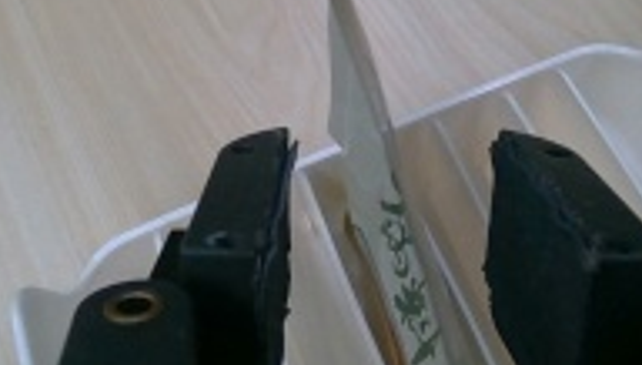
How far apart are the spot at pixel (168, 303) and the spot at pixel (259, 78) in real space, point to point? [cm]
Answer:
about 27 cm
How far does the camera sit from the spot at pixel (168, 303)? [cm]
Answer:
about 7 cm
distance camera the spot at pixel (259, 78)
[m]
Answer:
about 0.33 m
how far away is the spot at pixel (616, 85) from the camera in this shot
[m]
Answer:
about 0.28 m
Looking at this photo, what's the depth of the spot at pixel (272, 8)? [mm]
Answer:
about 348 mm
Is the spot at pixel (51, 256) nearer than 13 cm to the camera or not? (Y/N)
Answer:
N
